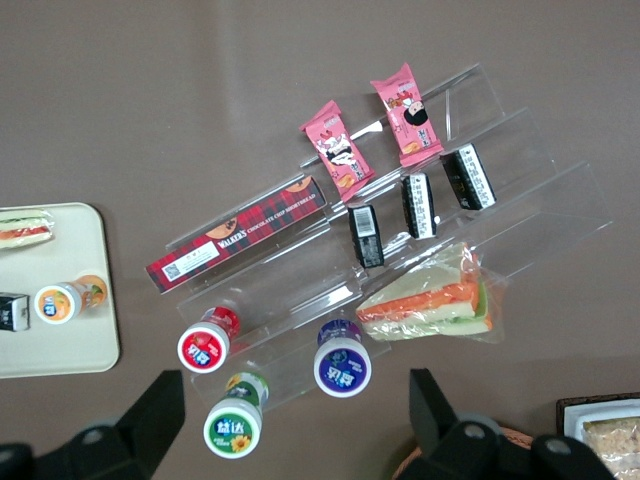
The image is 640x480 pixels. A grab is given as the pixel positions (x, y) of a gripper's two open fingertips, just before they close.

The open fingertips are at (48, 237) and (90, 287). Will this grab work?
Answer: No

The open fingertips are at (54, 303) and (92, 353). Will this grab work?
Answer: No

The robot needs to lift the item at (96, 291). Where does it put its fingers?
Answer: [[58, 275], [81, 322]]

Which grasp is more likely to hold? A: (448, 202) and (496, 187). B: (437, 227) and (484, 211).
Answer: A

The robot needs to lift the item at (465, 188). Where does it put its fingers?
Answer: [[444, 191], [490, 173]]

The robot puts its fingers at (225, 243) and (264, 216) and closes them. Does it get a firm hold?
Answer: No

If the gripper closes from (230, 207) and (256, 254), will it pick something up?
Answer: Yes

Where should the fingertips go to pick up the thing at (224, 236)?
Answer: [[227, 212], [251, 255]]

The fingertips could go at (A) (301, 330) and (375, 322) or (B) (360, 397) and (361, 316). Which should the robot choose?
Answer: B

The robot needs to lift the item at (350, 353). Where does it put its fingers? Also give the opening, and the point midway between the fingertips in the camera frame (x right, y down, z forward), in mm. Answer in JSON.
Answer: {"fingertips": [[304, 360], [378, 354]], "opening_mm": 75, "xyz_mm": [17, 119, 392]}

